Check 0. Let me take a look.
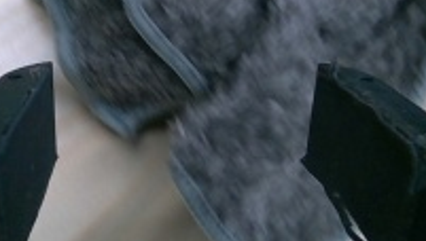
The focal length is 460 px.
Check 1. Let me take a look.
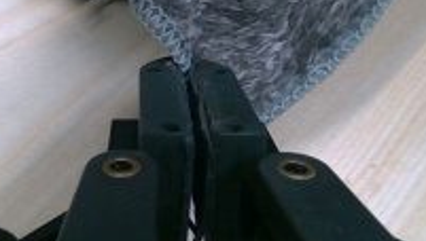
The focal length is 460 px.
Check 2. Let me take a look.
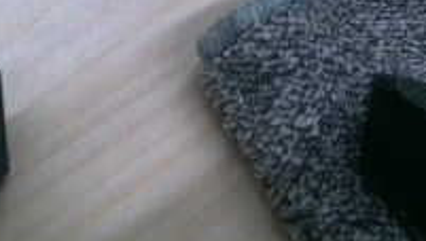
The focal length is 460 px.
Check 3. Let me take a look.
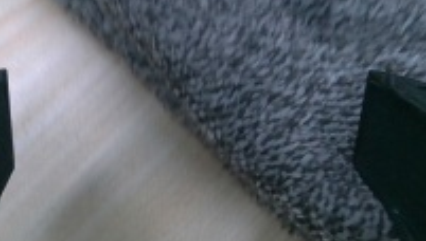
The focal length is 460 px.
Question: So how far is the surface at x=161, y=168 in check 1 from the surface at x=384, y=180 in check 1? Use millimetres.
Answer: roughly 98mm

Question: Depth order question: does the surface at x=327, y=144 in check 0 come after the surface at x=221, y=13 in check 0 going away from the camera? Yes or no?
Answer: no

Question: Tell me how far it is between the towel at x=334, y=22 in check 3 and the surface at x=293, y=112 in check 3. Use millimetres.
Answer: roughly 27mm

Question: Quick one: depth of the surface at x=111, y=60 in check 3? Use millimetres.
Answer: roughly 133mm

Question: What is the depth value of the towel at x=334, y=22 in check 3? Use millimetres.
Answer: roughly 114mm

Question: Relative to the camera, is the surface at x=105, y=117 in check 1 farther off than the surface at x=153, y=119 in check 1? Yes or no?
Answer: yes

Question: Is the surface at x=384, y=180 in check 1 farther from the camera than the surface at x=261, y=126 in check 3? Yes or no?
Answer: yes

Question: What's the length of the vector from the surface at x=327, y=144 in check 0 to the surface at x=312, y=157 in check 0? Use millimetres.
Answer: roughly 7mm

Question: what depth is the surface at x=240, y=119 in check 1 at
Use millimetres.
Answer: roughly 83mm

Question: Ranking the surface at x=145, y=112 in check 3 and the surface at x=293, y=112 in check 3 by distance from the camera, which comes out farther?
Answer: the surface at x=145, y=112 in check 3

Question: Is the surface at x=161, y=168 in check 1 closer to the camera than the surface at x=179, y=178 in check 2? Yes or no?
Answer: yes

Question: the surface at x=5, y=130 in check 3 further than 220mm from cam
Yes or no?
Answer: no

